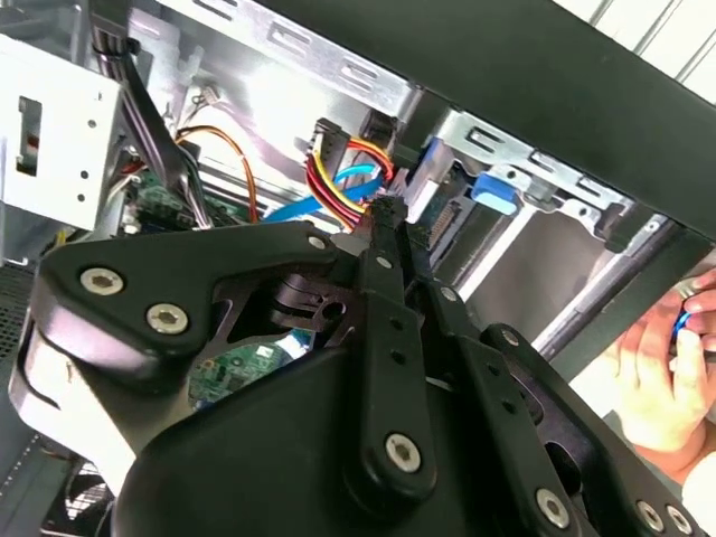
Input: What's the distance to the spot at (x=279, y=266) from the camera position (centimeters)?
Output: around 9.8 cm
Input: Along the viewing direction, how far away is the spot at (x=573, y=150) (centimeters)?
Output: around 14.7 cm
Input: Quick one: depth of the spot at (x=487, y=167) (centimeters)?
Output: around 16.5 cm
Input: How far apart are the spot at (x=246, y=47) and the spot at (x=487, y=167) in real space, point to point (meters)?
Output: around 0.195 m
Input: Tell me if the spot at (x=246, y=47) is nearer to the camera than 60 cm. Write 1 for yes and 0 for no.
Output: 1
